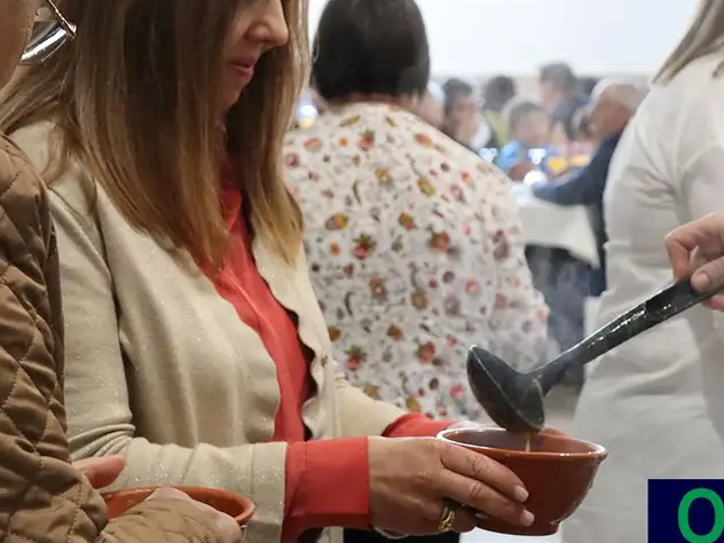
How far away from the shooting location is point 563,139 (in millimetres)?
4831

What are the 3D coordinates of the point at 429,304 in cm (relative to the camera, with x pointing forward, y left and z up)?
(216, -11, -5)

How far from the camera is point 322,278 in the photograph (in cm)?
214

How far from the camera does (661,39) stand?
4710 mm

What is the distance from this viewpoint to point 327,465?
122cm

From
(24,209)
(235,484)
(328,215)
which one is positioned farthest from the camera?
(328,215)

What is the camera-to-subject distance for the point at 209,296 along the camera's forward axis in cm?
126

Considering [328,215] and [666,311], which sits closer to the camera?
[666,311]

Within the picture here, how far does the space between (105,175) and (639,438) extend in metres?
1.09

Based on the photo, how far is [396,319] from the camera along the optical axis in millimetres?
2150

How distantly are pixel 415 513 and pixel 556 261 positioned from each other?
2817 millimetres

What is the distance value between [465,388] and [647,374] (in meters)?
0.32

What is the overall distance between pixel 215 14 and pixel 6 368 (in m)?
0.60

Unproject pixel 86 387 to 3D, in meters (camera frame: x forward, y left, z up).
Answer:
(1.18, 0.24, -0.10)

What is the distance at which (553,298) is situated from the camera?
391 centimetres

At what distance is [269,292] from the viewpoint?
1369 millimetres

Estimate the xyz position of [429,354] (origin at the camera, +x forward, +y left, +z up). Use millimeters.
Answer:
(2169, -106, -131)

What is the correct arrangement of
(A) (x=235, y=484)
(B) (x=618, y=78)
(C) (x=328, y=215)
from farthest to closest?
1. (B) (x=618, y=78)
2. (C) (x=328, y=215)
3. (A) (x=235, y=484)

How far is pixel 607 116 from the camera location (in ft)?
14.5

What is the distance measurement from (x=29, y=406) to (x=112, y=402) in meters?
0.42

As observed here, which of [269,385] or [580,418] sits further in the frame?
[580,418]

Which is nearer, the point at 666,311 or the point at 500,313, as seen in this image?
the point at 666,311

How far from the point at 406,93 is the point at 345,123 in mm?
133
